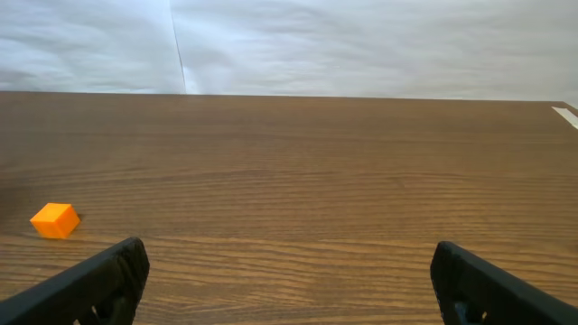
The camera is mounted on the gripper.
**Question:** Determine whether the orange cube @ column 55, row 220 is positioned to the right of the gripper in the frame. True or false?
**Answer:** False

**Question:** How far should I advance the hand so its fingertips are level with the orange cube @ column 55, row 220 (inches)? Tell me briefly.
**Answer:** 5.3 inches more.

